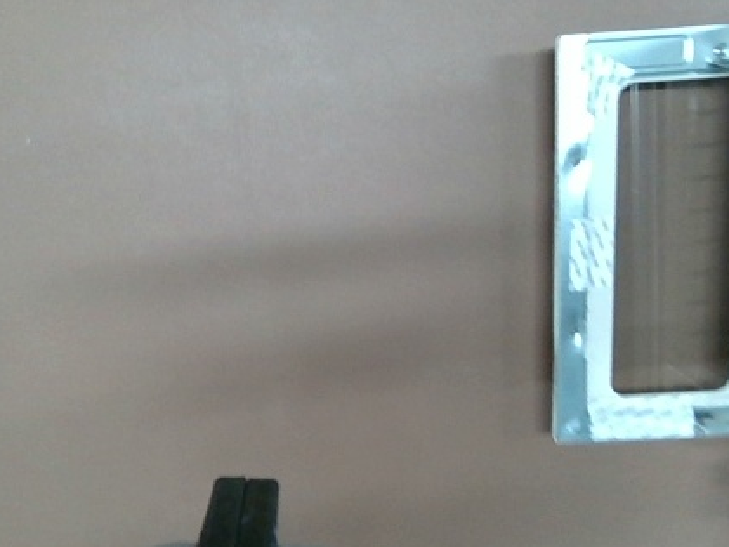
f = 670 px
1. Distance from the point at (92, 51) to the point at (386, 417), in metres?
Around 0.351 metres.
2. How far is the point at (384, 87) from where the picture was taken, in metres?
Around 0.486 metres.
3. Please estimate how far the point at (384, 87) lies from the point at (589, 66). (Unit: metres)
Around 0.137 metres.
4. please estimate depth for the point at (134, 134)
(Unit: metres)
Around 0.471 metres.
5. The point at (82, 355): less than 0.39 metres from camera? Write 1 for yes and 0 for no.
0
6. What's the camera's distance to the point at (254, 270), in metres?
Around 0.498 metres.
7. Measure the straight-line distance from the point at (82, 355) to the point at (134, 134). (Unit: metres)
Around 0.173 metres.
